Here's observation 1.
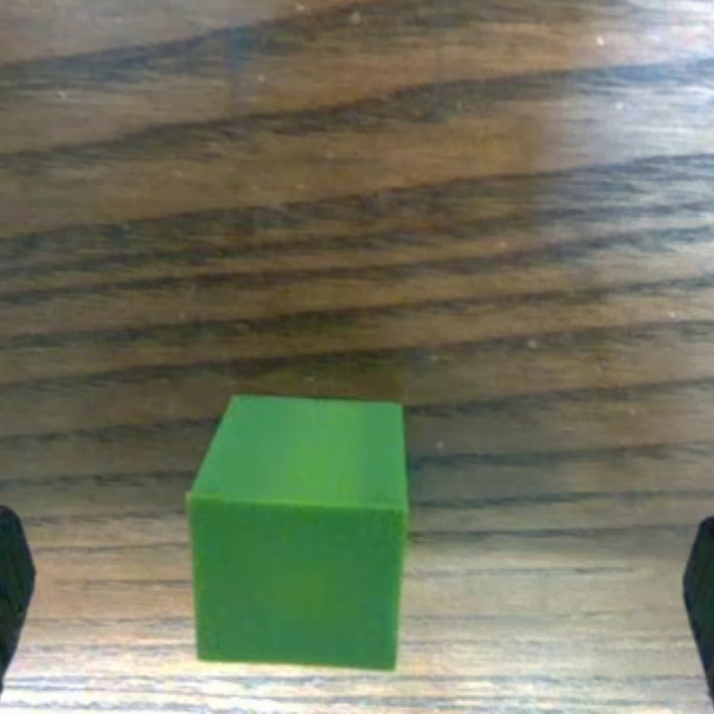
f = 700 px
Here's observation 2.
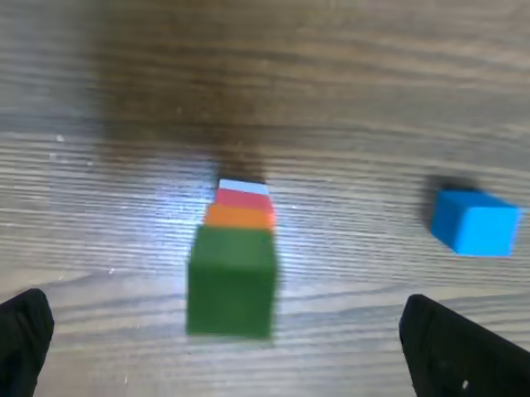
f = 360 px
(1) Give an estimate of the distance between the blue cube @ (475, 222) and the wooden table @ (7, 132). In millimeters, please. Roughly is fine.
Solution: Around 243 mm
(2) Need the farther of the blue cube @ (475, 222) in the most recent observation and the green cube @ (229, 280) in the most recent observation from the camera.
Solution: The blue cube
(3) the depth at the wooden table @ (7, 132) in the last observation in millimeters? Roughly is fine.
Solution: Around 192 mm
